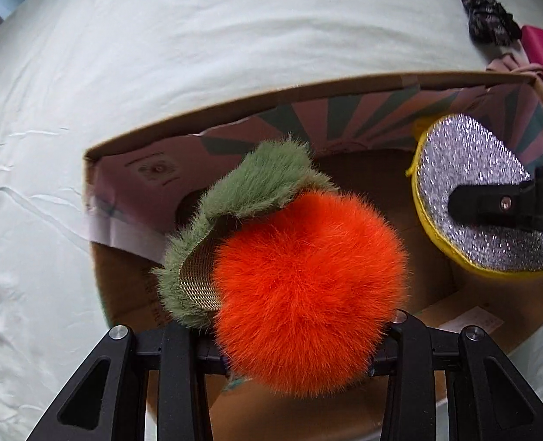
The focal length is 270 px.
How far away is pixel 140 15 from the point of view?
0.736ft

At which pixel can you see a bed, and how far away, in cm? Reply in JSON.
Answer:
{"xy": [219, 19], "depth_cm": 21.7}

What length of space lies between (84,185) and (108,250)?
35mm

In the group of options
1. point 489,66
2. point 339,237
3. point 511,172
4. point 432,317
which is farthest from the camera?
point 489,66

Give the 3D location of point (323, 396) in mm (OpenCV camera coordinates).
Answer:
(28, 105, 130)

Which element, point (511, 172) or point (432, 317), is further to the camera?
point (432, 317)

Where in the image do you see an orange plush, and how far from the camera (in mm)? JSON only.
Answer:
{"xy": [306, 293], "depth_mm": 58}

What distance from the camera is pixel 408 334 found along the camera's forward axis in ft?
0.21

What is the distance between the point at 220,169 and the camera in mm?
168

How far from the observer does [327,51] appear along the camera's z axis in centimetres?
20.9

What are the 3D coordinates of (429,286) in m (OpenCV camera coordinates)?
(0.125, 0.056, 0.184)

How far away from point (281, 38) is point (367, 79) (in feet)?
0.49

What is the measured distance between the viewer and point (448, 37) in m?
0.20

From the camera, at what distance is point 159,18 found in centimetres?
22.2

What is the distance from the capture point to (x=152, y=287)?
0.477ft

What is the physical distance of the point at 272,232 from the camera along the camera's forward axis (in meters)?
0.07

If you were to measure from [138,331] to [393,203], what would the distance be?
0.19m

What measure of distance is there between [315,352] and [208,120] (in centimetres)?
10.6

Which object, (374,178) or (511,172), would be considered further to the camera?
(374,178)
